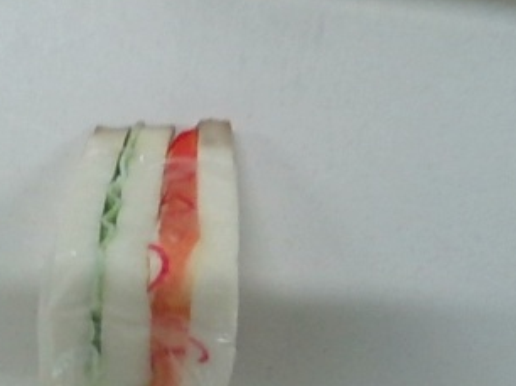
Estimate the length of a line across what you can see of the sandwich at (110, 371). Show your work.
True span ≈ 4.7 cm
Endpoints: (37, 367), (229, 380)
Span in pixels = √((229 − 37)² + (380 − 367)²) = 192 px
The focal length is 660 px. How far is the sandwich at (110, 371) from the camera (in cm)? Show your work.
Depth = focal length × true span ÷ span in pixels = 660 × 4.7 ÷ 192 = 16.2 cm
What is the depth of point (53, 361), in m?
0.159
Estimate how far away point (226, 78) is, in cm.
21.7
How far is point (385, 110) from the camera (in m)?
0.221
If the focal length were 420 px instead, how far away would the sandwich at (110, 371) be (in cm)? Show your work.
Depth = focal length × true span ÷ span in pixels = 420 × 4.7 ÷ 192 = 10.3 cm
